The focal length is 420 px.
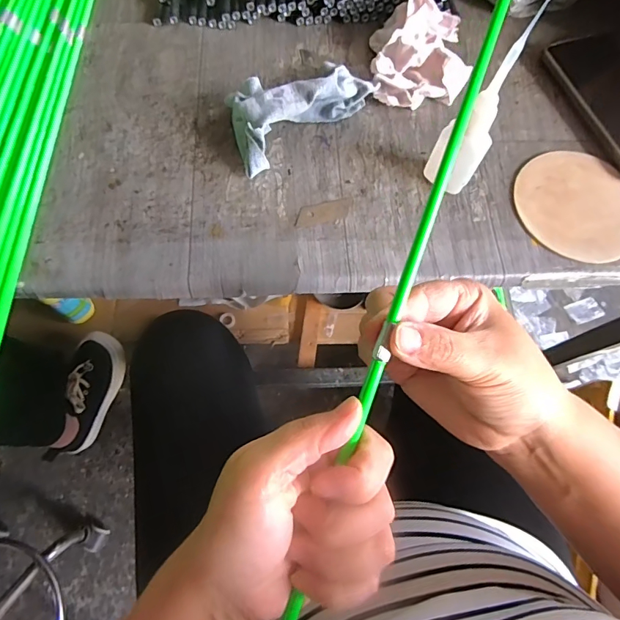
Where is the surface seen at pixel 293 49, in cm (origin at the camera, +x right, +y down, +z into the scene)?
(-1.7, -25.1, 39.8)

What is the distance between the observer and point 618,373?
1074 mm

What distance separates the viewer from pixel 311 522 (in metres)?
0.182

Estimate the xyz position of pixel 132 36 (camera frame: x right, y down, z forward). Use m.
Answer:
(-0.171, -0.263, 0.393)

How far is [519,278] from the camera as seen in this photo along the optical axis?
0.331m

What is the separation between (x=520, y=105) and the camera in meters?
0.391

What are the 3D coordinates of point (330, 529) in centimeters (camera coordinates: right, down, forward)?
(0.9, 9.4, 17.8)

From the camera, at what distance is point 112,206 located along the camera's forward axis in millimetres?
329

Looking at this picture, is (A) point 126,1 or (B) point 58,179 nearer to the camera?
(B) point 58,179

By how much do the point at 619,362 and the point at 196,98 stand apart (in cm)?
119.2

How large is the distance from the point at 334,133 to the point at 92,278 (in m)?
0.235

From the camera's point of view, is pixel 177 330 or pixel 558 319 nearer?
pixel 177 330

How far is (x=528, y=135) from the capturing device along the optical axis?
0.378 metres

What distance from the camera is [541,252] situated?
0.337 metres

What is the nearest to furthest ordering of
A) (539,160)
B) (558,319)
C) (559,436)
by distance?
1. (559,436)
2. (539,160)
3. (558,319)

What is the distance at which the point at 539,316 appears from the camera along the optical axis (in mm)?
1135

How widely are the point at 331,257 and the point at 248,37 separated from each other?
0.247m

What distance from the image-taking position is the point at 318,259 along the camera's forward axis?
1.059 feet

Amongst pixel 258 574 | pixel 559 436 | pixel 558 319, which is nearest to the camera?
pixel 258 574

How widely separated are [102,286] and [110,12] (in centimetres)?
29.5

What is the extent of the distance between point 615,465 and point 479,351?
10.9cm

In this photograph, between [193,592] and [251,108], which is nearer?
[193,592]

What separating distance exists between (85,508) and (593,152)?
1.162m
